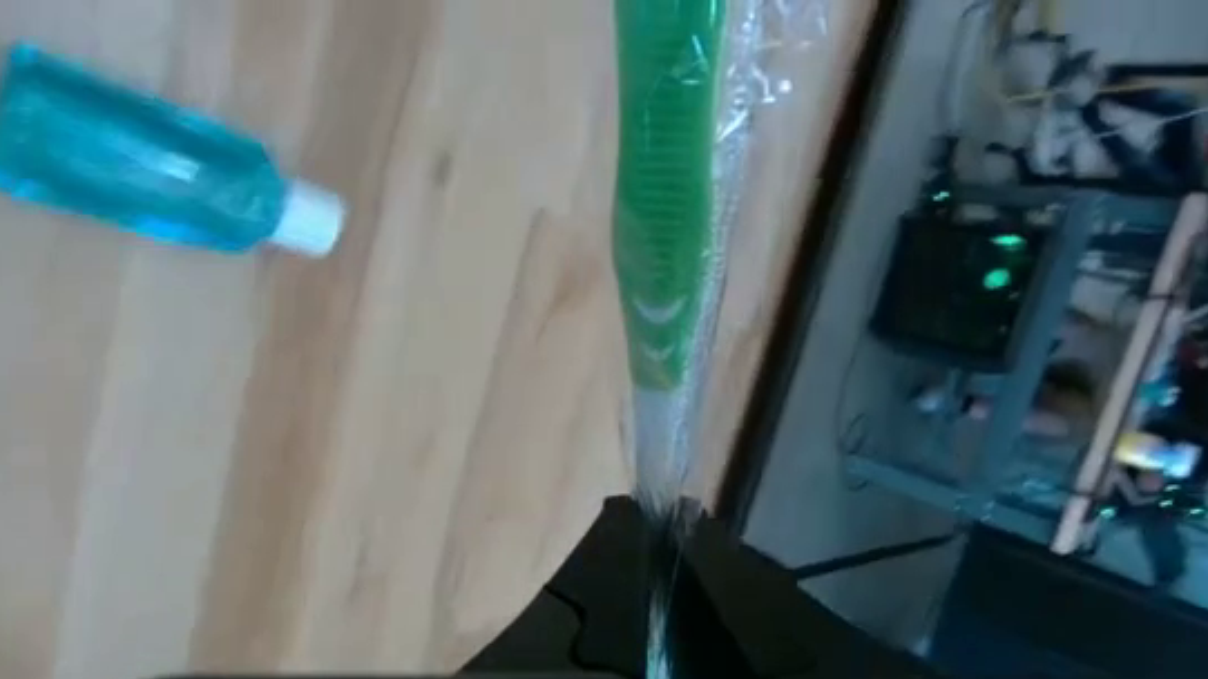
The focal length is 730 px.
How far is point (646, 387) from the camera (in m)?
0.092
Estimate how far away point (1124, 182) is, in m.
2.954
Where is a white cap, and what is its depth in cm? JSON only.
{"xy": [311, 220], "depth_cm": 23.3}
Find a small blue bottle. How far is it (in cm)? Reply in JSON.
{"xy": [99, 152], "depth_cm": 18.8}
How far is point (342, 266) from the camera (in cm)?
26.7
